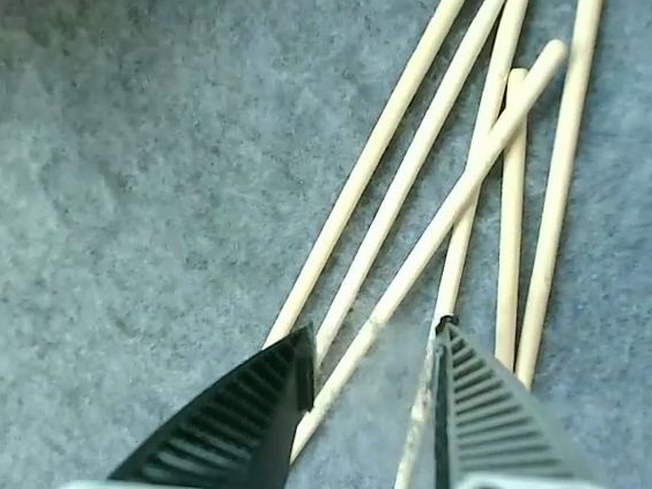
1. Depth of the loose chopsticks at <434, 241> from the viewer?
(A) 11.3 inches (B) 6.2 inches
(B)
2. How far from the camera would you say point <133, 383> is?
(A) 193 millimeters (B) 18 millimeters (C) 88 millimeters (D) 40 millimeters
(A)
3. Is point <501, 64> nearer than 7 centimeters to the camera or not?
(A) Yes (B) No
(B)
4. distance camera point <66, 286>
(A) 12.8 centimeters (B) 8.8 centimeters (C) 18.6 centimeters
(C)
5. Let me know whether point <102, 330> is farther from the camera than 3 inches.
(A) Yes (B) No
(A)
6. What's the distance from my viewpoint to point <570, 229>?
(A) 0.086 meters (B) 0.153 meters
(B)
